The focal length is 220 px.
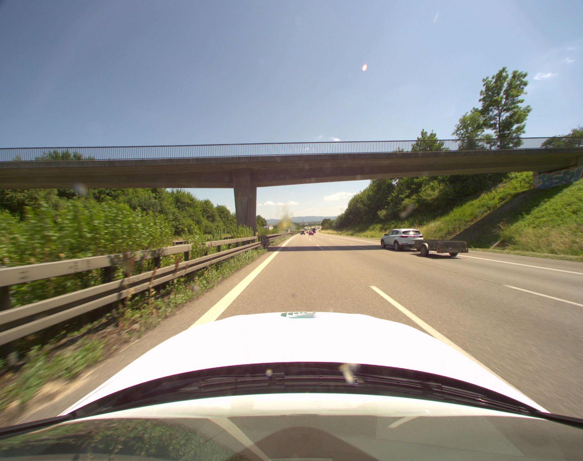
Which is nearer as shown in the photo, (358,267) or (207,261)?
(207,261)

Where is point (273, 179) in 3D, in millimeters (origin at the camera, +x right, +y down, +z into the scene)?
(-1840, -4111, 18169)

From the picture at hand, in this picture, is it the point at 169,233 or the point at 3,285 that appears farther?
the point at 169,233

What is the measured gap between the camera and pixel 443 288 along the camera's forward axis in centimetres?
573

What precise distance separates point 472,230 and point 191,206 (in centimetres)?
5728

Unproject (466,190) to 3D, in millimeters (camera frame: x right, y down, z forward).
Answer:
(25176, -5609, 32097)

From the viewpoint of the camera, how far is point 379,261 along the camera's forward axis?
1069cm

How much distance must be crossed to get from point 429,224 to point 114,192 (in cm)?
4703

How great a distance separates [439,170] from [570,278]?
15.4 metres

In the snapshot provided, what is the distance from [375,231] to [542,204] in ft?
94.3

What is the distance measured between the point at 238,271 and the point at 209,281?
2.30 meters

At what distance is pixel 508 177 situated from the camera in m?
29.2

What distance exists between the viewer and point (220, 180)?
1777 centimetres

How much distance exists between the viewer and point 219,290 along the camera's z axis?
5.71 metres

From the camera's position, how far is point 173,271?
16.6ft

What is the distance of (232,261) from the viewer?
364 inches

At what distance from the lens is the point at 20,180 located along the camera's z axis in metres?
16.4

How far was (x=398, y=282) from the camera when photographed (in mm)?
6337

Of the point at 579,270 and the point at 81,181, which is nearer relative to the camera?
the point at 579,270

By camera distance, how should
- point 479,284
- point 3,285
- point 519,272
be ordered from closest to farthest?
point 3,285 < point 479,284 < point 519,272

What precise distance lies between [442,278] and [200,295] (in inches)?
278

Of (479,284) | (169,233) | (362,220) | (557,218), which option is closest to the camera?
(169,233)

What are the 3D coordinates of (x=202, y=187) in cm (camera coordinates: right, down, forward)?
(-822, -359, 1918)
